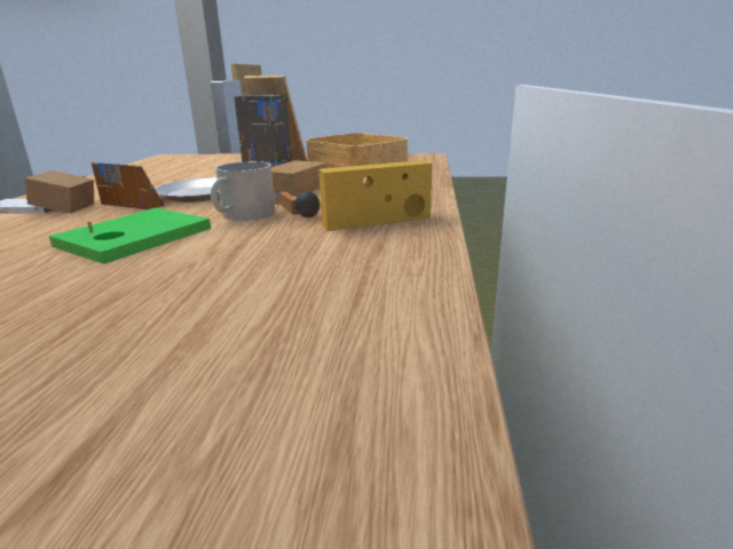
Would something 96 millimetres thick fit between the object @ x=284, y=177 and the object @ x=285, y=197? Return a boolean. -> False
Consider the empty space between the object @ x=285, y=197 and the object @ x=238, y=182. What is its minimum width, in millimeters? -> 17 millimetres
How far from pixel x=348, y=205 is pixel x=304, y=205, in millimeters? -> 83 millimetres
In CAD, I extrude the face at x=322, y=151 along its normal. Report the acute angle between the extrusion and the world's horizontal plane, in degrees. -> 0°
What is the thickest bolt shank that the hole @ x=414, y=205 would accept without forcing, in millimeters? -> 35 millimetres
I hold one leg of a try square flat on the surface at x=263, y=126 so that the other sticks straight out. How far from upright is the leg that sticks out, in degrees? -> 90°
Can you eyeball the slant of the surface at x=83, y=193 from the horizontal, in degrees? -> 77°
